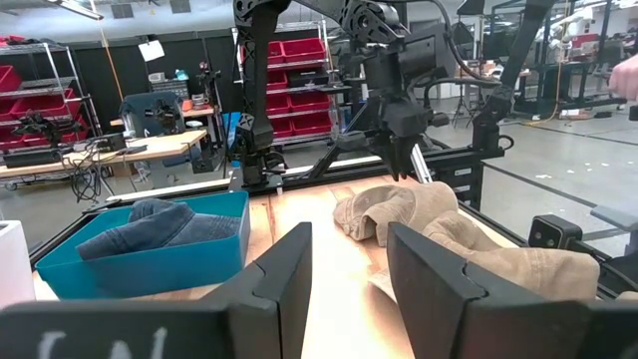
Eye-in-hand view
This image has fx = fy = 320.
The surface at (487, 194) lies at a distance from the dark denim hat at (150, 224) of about 308 centimeters.
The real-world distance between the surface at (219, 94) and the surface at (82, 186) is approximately 287 centimeters.
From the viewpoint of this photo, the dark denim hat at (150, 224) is 44 centimeters away.
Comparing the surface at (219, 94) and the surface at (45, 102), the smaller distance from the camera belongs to the surface at (45, 102).
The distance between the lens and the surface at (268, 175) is 81 centimeters.
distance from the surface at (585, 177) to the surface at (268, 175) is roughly 354 centimeters
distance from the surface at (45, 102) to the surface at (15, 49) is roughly 64 centimeters
